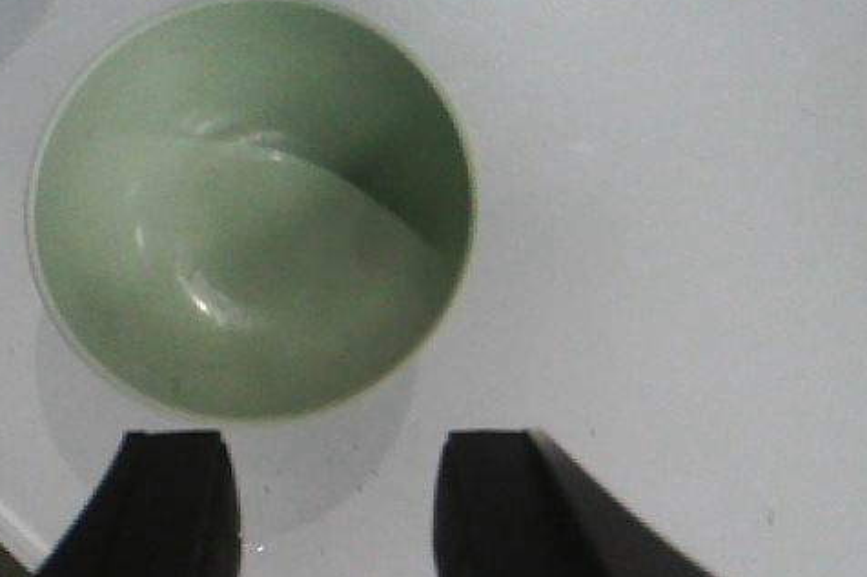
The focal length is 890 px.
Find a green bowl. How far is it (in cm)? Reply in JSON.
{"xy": [250, 197], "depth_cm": 32.6}
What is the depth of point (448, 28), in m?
0.333
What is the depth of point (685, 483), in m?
0.306
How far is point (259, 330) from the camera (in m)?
0.316
